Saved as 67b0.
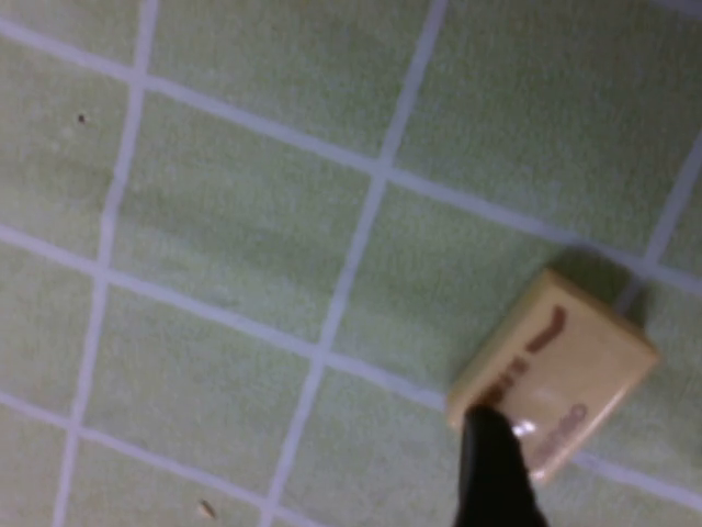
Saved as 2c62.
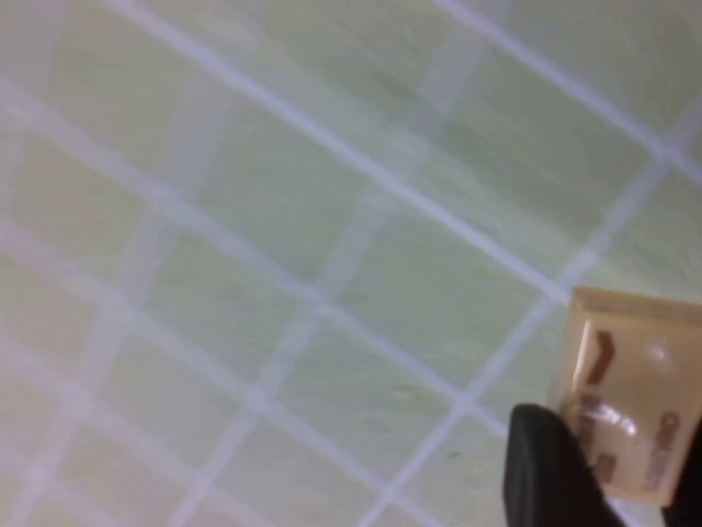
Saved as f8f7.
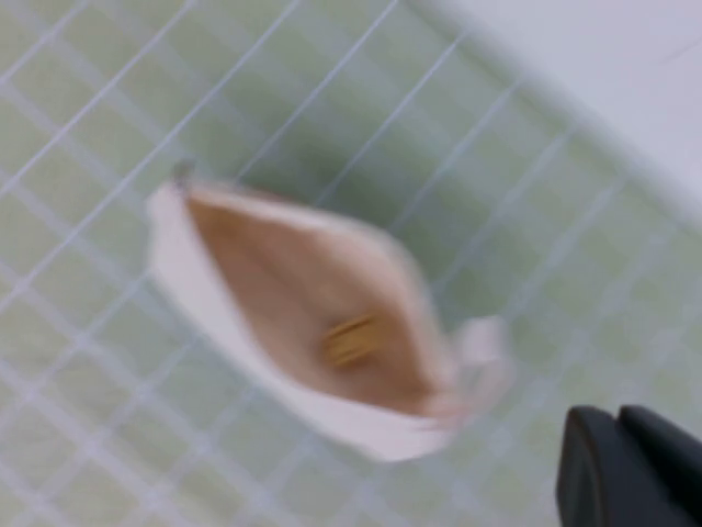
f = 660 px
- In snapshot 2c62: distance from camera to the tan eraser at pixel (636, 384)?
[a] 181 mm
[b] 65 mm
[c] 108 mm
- c
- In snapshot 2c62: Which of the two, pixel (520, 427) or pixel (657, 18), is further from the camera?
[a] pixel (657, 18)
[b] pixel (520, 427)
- a
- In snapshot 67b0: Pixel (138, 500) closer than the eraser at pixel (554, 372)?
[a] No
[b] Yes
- a
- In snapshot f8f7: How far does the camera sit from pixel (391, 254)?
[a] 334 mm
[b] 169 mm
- a
